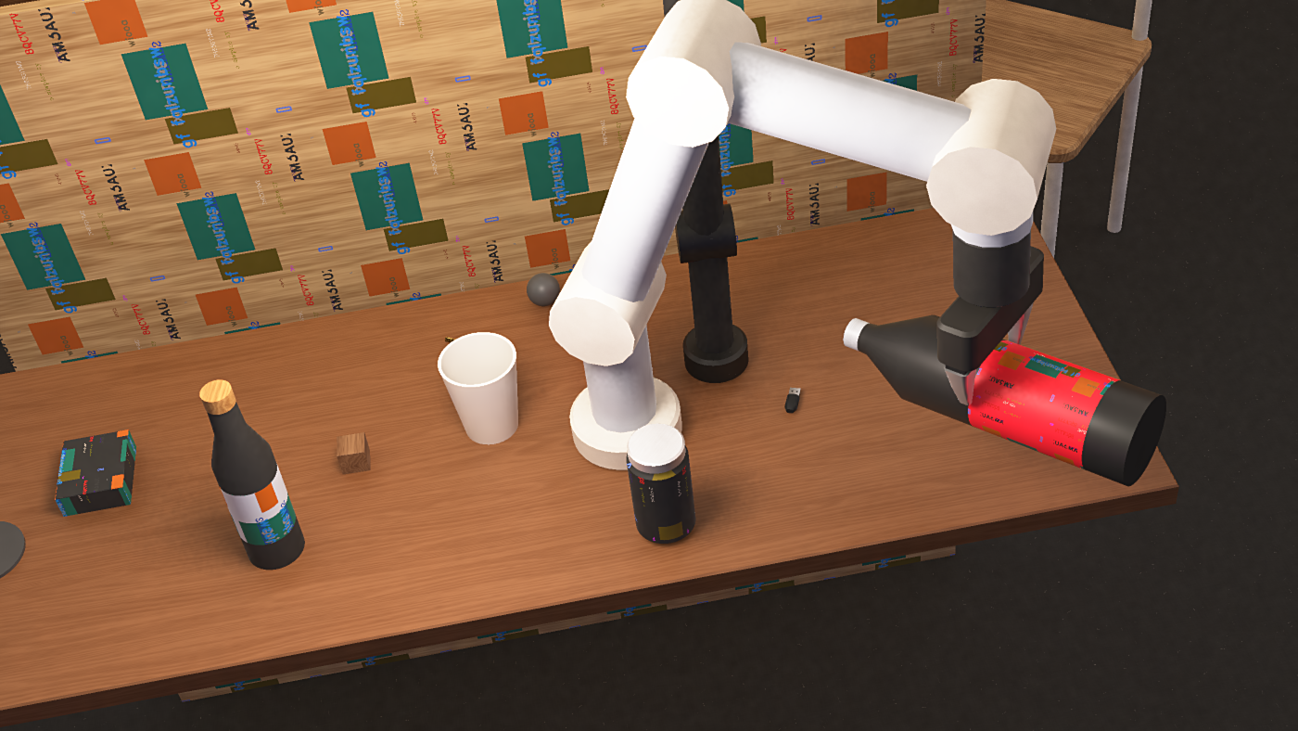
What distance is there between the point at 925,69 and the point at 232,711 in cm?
153.1

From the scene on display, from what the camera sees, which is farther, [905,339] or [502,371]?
[502,371]

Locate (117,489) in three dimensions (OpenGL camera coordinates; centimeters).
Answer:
(-57.1, -13.3, -174.8)

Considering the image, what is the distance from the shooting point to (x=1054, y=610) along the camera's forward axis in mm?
2675

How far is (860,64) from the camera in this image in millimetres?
2068

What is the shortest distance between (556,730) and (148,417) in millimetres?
996

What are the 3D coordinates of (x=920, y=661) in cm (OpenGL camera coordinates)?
(43.8, -47.8, -262.8)

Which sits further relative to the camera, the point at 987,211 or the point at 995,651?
the point at 995,651

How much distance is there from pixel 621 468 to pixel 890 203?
0.70 m

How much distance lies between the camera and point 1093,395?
1.46m

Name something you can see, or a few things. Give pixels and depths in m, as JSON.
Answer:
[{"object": "plug", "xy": [793, 400], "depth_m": 1.774}, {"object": "bottle", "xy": [1024, 398], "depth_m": 1.486}]

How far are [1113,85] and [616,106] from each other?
4.125 feet

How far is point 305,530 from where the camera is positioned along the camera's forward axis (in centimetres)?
171.7

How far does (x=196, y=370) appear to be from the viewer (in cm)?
191.5

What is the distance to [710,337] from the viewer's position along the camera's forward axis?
5.859ft

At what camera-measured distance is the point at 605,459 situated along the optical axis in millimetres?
1725

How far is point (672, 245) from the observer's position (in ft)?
7.28

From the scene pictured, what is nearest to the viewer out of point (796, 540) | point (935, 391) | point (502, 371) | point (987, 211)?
point (987, 211)
